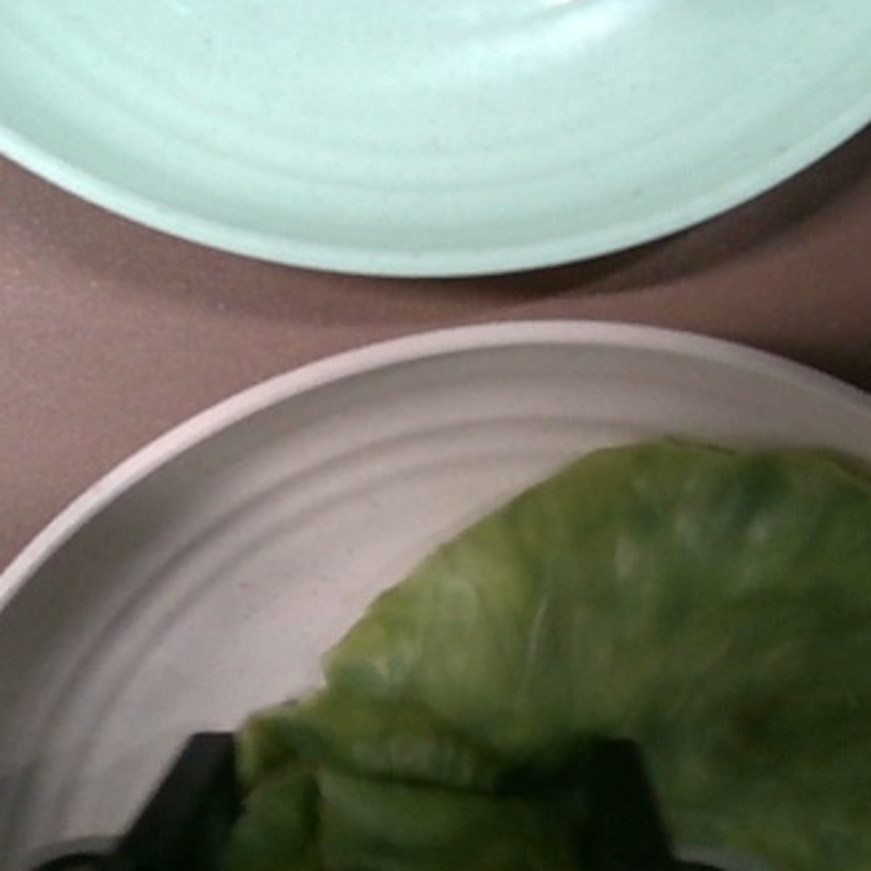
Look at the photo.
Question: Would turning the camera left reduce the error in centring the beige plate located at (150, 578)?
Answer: yes

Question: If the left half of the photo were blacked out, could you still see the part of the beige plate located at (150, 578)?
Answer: no

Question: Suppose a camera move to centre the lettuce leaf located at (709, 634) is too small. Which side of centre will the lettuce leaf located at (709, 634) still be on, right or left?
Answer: right

